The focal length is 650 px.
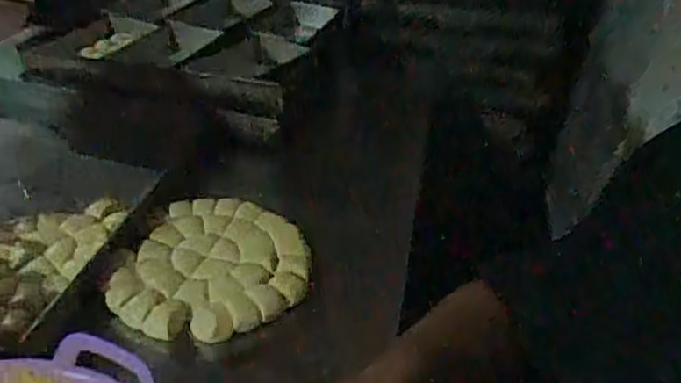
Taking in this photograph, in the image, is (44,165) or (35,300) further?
(44,165)

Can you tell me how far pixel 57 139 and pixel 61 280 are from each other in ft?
1.030

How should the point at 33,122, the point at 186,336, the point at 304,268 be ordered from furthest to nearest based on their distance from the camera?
the point at 33,122 → the point at 304,268 → the point at 186,336

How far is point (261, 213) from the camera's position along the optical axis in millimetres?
844

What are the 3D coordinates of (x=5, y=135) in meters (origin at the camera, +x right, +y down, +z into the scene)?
(-0.492, -0.082, 0.952)

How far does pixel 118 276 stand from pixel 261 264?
6.29 inches

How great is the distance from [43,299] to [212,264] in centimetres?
18.6

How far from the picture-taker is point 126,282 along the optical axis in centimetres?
70.8

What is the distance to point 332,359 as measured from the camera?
741 mm

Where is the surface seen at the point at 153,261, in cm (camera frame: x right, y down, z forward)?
(-21.9, 8.2, 75.7)

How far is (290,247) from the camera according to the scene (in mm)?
803

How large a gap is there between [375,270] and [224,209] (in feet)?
0.719

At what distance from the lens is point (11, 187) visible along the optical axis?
1002 millimetres

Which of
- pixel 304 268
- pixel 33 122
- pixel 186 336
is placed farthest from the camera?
pixel 33 122

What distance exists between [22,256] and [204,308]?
0.749 feet

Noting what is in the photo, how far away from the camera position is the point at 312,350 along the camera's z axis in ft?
2.406

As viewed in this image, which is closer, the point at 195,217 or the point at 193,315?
the point at 193,315

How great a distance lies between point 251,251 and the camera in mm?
788

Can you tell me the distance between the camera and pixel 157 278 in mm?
733

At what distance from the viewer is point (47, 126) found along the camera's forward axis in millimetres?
960

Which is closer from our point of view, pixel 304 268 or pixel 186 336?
pixel 186 336

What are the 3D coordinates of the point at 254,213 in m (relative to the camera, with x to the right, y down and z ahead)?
(-0.111, 0.029, 0.838)

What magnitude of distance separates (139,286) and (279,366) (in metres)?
0.179
